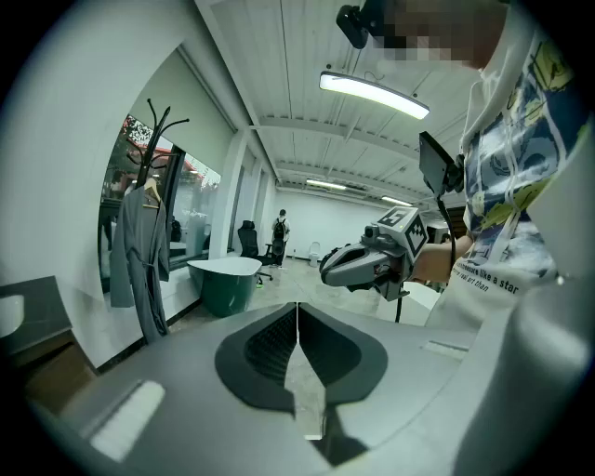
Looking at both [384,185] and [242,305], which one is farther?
[384,185]

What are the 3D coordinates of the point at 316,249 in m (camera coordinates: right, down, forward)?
(0.681, 0.486, 4.768)

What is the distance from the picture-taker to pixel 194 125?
3.397 ft

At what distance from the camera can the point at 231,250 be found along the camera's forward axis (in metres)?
2.83

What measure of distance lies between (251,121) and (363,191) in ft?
12.91

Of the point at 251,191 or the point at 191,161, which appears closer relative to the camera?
the point at 191,161

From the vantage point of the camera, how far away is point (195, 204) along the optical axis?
159.6cm

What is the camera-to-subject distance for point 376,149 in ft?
7.34

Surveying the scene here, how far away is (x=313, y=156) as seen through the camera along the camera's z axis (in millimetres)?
3038

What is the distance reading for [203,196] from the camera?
5.583 ft

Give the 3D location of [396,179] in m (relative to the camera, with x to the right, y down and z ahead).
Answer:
(2.735, -1.531, 3.215)

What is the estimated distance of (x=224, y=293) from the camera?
3.921ft

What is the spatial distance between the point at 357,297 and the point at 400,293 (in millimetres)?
2598

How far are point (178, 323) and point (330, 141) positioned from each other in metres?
3.52

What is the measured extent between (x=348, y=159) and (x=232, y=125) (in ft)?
8.01

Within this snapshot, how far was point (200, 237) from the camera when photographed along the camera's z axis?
1.85 metres

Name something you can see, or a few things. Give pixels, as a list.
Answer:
- robe (140,250)

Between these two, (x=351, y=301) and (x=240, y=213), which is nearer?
(x=351, y=301)
